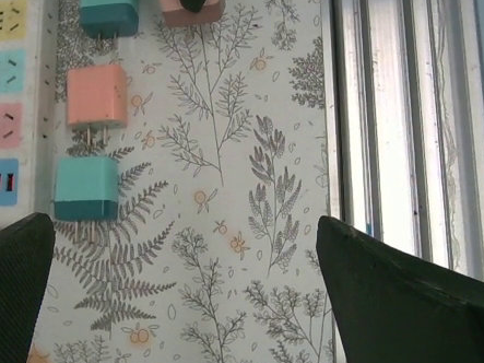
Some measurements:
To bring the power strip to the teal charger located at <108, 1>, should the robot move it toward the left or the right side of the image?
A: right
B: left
A
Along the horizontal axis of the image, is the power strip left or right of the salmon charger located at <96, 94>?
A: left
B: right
A
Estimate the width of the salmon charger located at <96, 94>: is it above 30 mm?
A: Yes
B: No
A
